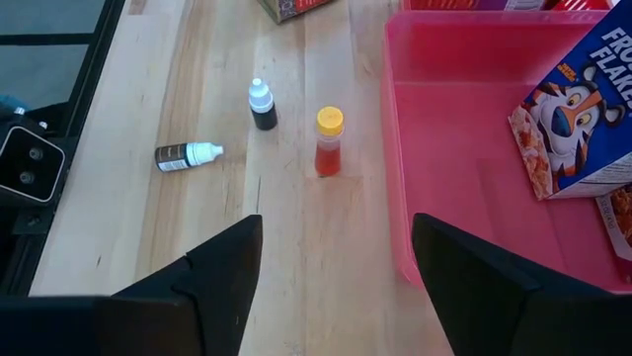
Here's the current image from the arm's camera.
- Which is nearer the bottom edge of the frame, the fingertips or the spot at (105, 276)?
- The spot at (105, 276)
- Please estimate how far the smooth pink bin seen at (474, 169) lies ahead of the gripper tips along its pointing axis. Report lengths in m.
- ~0.136 meters
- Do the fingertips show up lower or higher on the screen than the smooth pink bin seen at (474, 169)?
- Lower
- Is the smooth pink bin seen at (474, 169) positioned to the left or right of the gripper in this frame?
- Right
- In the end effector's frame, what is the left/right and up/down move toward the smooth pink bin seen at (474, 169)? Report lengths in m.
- Right by 0.111 meters, down by 0.026 meters
